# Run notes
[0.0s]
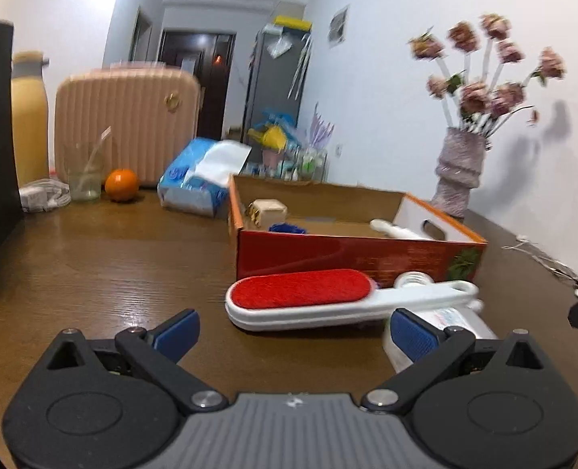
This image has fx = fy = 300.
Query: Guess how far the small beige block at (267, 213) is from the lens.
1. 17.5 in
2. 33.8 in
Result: 1
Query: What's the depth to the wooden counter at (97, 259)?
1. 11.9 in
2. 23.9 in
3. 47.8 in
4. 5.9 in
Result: 1
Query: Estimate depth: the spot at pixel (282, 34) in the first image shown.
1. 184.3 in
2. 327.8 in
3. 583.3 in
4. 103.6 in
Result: 4
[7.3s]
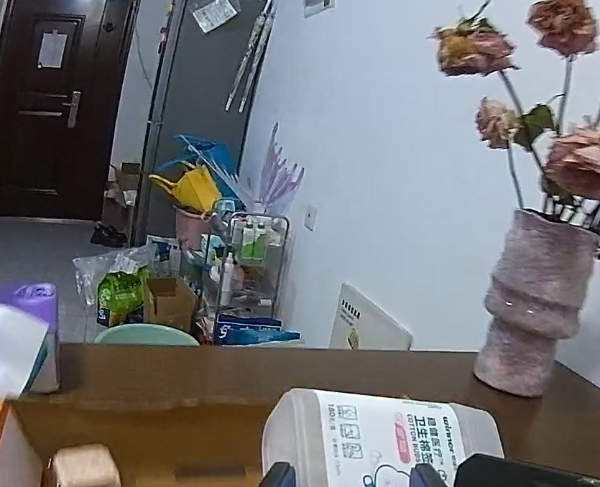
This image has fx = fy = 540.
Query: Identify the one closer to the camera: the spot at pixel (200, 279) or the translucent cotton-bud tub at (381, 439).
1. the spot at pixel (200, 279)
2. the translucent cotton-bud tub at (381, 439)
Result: 2
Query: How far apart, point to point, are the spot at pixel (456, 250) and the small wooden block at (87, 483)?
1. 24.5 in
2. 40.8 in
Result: 2
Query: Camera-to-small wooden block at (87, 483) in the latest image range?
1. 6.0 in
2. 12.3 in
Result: 2
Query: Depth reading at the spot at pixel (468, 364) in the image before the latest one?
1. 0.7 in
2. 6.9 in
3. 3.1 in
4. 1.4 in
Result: 3
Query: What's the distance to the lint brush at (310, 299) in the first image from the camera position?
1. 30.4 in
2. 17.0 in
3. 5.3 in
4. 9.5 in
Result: 4
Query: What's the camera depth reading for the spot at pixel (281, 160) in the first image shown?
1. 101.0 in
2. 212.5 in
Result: 1
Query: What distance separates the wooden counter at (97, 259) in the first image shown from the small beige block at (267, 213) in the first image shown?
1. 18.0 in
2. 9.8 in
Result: 2
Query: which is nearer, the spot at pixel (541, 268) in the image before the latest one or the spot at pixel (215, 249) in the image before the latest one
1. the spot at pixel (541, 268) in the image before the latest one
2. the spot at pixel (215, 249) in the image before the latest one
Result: 2
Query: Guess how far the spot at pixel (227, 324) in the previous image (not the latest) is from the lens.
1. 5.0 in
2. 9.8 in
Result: 2
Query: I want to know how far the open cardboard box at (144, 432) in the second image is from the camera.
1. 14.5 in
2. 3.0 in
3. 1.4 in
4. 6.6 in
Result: 1
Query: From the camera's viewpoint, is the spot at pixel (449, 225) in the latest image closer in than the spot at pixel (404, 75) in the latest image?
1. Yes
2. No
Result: 1
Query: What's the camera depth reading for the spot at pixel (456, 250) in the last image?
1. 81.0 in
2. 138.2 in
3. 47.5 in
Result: 3
